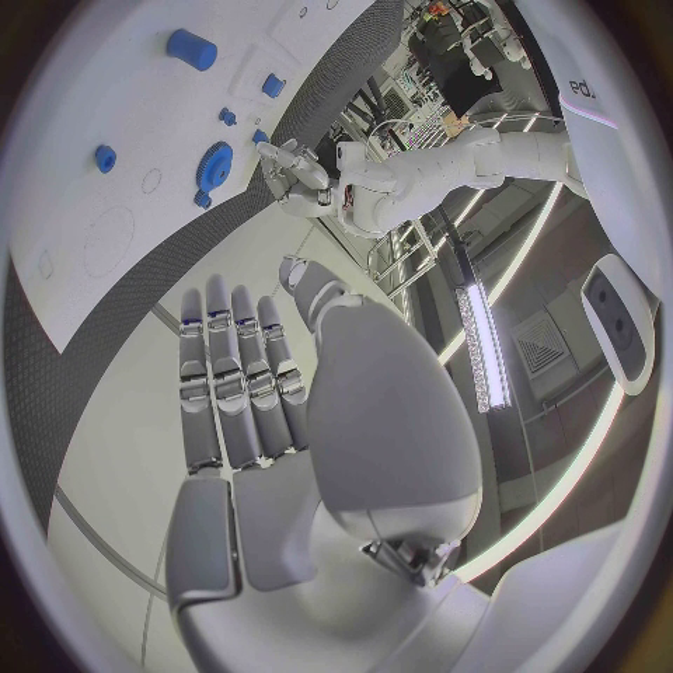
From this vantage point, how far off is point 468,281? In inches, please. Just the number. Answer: 23.9
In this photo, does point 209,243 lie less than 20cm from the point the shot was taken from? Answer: nope
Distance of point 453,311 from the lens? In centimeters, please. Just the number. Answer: 263.0
